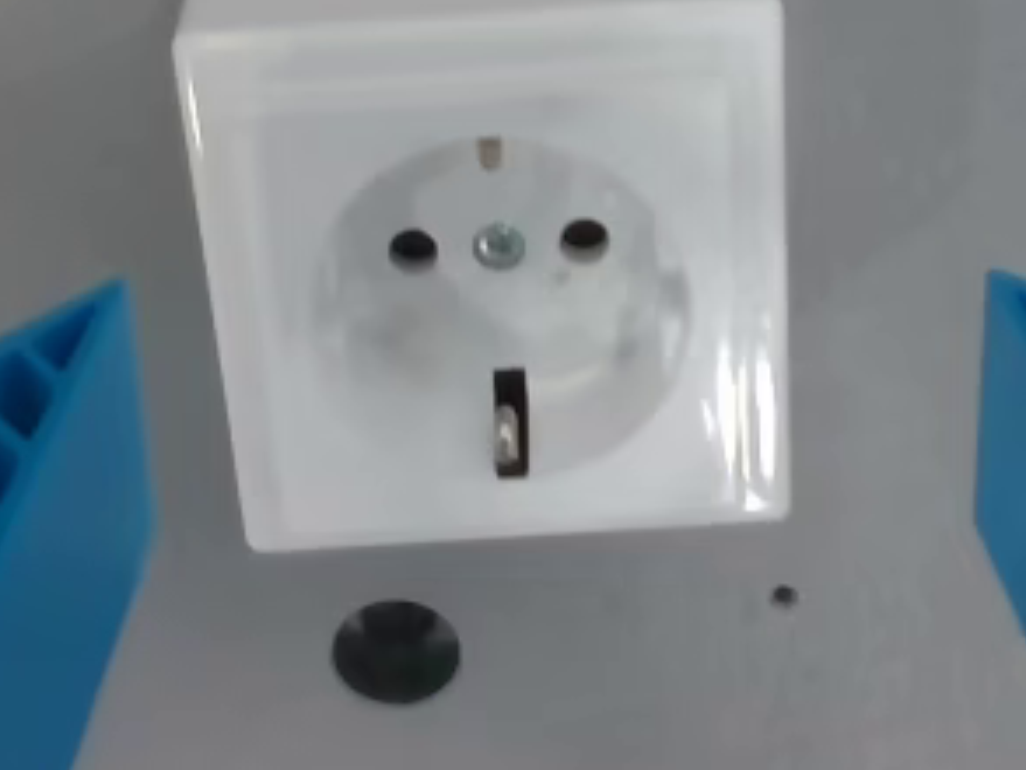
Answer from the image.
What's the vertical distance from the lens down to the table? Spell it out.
two hundred forty-six millimetres

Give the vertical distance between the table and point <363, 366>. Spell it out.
forty-three millimetres

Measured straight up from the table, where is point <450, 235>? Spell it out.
thirty-two millimetres

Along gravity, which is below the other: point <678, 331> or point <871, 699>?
point <871, 699>

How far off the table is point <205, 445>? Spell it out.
zero millimetres

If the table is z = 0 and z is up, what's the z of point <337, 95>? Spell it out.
forty-seven millimetres

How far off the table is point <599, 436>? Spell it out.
forty-six millimetres

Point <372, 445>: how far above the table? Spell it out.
forty-seven millimetres

